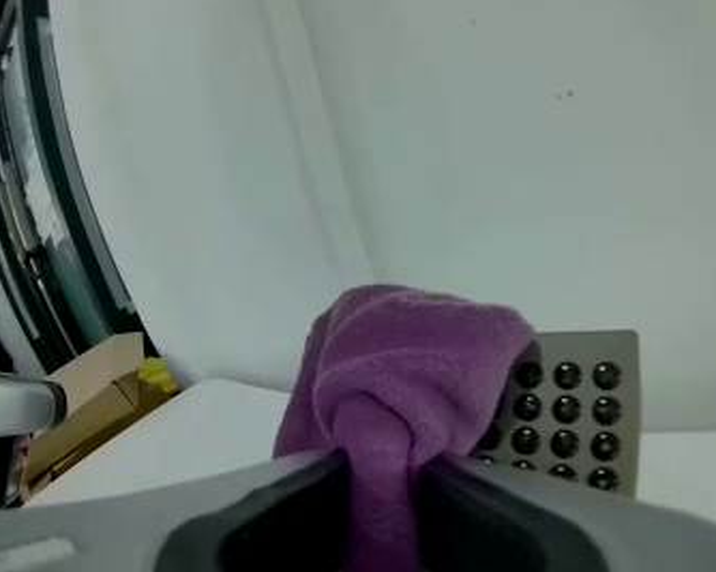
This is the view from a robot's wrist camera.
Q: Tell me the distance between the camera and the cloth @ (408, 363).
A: approximately 9.6 cm
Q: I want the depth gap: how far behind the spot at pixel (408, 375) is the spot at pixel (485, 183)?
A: approximately 11.4 cm
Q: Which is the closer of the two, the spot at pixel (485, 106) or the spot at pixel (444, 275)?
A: the spot at pixel (485, 106)
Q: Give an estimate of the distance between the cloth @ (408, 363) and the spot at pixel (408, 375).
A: approximately 0.4 cm
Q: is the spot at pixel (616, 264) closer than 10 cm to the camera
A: no
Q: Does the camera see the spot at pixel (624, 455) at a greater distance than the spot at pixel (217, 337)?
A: no
